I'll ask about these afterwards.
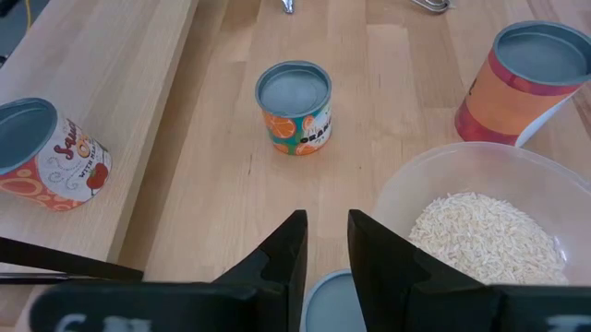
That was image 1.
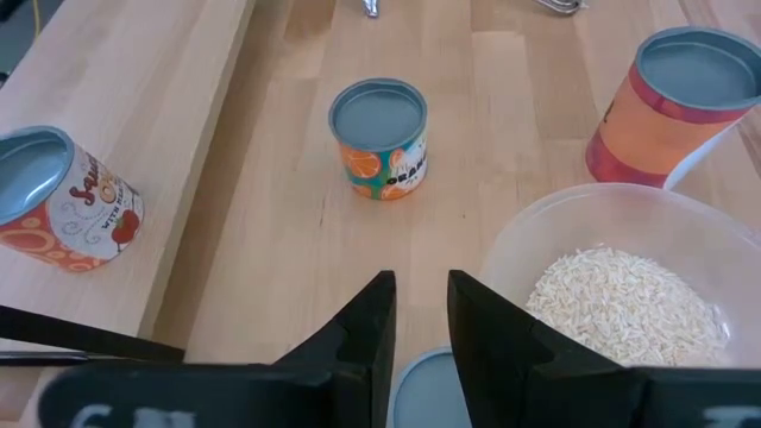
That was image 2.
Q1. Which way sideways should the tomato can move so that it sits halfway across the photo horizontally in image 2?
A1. left

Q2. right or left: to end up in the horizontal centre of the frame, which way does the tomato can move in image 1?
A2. left

